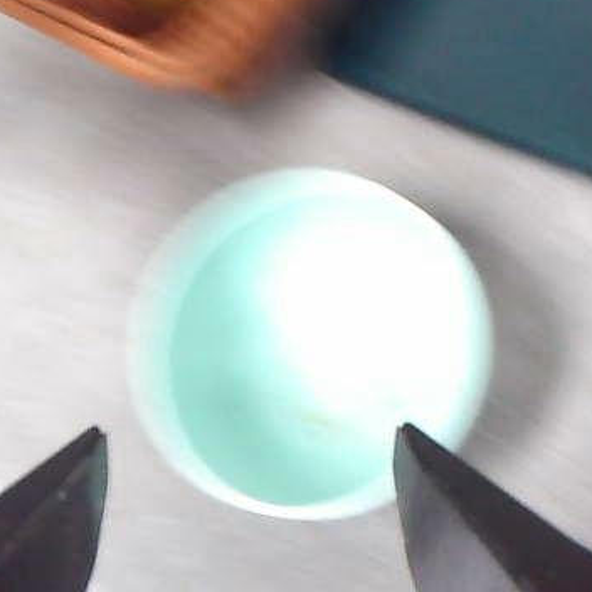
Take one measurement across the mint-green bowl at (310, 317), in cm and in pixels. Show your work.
Actual size ~ 12.6 cm
Edges: (257, 512), (363, 179)
Apparent size = sqrt((363 - 257)**2 + (512 - 179)**2) = 349 px
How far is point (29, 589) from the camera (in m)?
0.090
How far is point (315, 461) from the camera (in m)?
0.297
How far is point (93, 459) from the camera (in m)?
0.111
